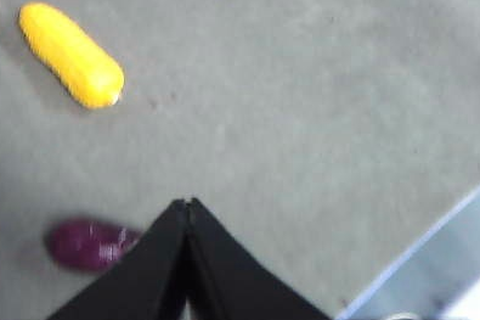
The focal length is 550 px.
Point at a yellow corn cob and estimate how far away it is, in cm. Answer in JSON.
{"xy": [91, 74], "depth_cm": 49.4}
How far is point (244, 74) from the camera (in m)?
0.594
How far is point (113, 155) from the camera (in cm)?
50.2
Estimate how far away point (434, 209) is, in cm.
56.2
